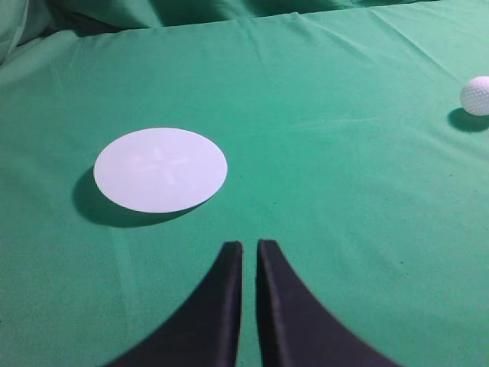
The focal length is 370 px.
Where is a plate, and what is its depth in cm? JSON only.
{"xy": [161, 169], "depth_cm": 34.2}
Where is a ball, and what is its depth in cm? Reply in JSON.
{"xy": [475, 95], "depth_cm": 37.7}
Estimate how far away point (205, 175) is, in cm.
33.9
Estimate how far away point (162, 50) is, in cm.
57.2
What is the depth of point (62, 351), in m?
0.225
